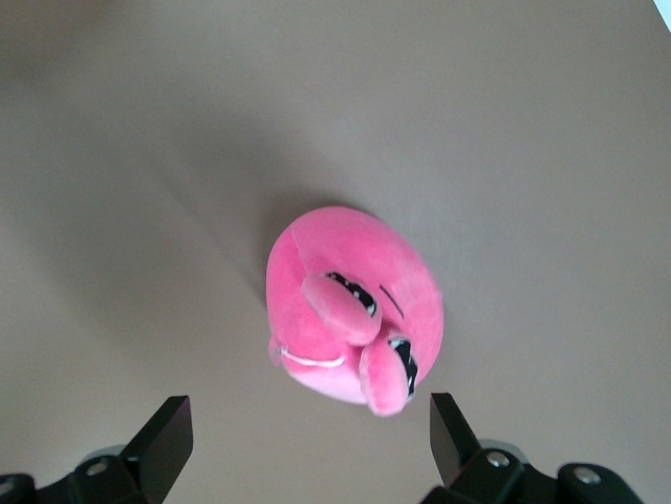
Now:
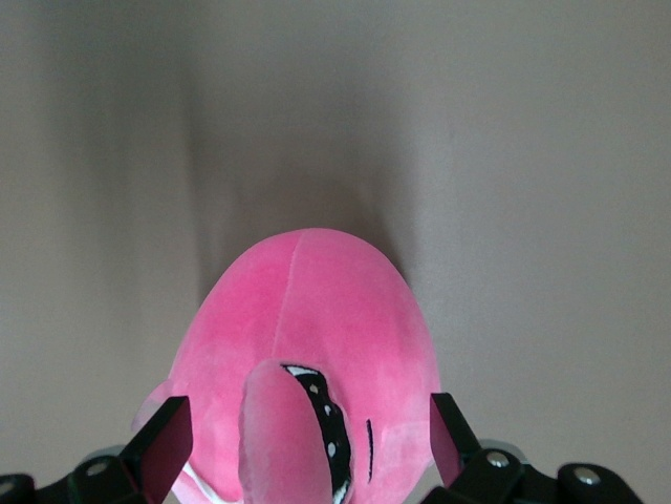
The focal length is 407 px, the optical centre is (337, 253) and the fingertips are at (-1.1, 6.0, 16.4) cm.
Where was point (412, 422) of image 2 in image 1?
[407, 276]
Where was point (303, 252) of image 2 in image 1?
[298, 229]
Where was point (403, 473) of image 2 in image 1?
[423, 305]
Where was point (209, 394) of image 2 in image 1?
[295, 322]
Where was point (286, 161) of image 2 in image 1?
[260, 194]
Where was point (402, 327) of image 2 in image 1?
[368, 232]
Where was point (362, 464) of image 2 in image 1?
[390, 309]
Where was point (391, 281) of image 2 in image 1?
[351, 215]
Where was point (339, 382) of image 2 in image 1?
[350, 274]
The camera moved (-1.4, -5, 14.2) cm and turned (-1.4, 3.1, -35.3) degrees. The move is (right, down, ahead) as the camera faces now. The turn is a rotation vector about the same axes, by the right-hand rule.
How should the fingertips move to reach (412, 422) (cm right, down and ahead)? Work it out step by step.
Same point in image 1: (407, 276)
Lens distortion: small
With the camera's turn undone = (407, 276) rotated by (1.4, -3.1, 35.3) degrees = (363, 296)
Disparity in y = 296 - 422 = -126 px
Pixels from centre = 296 - 253 = 43 px
Depth = (focal length * move down - pixels from centre * move ahead) / disparity = (407 * (-5) - 43 * 14.2) / (-126) = (-2035 - 610.6) / (-126) = -2645.6 / (-126) = 21.0 cm
Right of the camera = (x - centre x) * depth / focal length = (412 - 337) * 21.0 / 407 = 3.9 cm
Down from the camera = (y - centre y) * depth / focal length = (422 - 253) * 21.0 / 407 = 8.7 cm
From the fingertips = (right, down, depth) - fingertips = (3.9, 8.7, 21.0) - (-1.1, 6.0, 16.4) = (5.0, 2.7, 4.6) cm
Between the fingers? no
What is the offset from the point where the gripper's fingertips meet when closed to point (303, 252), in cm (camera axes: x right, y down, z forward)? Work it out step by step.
Same point in image 1: (298, 229)
Lens distortion: small
With the camera's turn undone = (298, 229) rotated by (1.4, -3.1, 35.3) degrees = (301, 195)
Disparity in y = 195 - 252 = -57 px
Pixels from centre = 195 - 253 = -58 px
Depth = (focal length * move down - pixels from centre * move ahead) / disparity = (407 * (-5) - (-58) * 14.2) / (-57) = (-2035 - (-823.6)) / (-57) = -1211.4 / (-57) = 21.3 cm
Right of the camera = (x - centre x) * depth / focal length = (303 - 337) * 21.3 / 407 = -1.8 cm
Down from the camera = (y - centre y) * depth / focal length = (252 - 253) * 21.3 / 407 = -0.1 cm
From the fingertips = (right, down, depth) - fingertips = (-1.8, -0.1, 21.3) - (-1.1, 6.0, 16.4) = (-0.7, -6.1, 4.9) cm
Between the fingers? no
